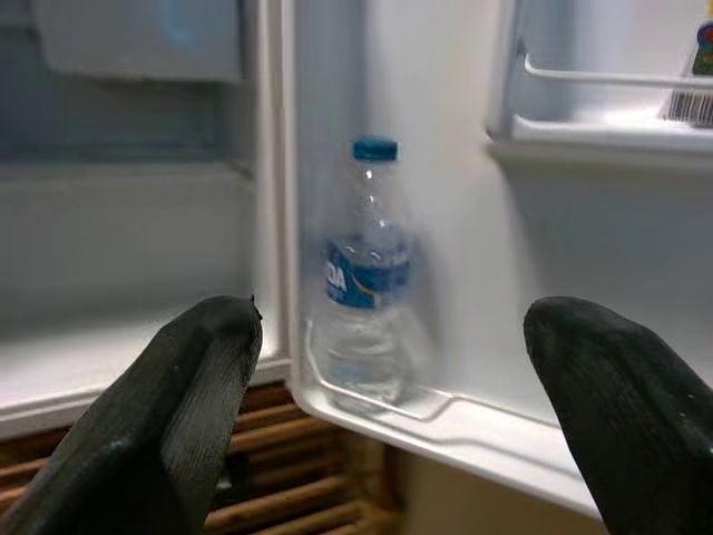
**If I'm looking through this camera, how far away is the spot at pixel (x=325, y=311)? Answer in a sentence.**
The depth of the spot at pixel (x=325, y=311) is 312 millimeters.

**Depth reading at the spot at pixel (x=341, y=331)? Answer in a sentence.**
The spot at pixel (x=341, y=331) lies at roughly 319 millimeters from the camera.

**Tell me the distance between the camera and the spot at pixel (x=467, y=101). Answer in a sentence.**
The distance from the camera to the spot at pixel (x=467, y=101) is 279 millimeters.

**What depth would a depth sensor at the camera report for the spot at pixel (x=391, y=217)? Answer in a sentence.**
From the lens, the spot at pixel (x=391, y=217) is about 314 millimeters away.

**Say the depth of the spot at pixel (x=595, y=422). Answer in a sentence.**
From where the picture was taken, the spot at pixel (x=595, y=422) is about 77 millimeters away.

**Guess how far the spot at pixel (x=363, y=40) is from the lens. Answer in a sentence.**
The distance between the lens and the spot at pixel (x=363, y=40) is 289 millimeters.

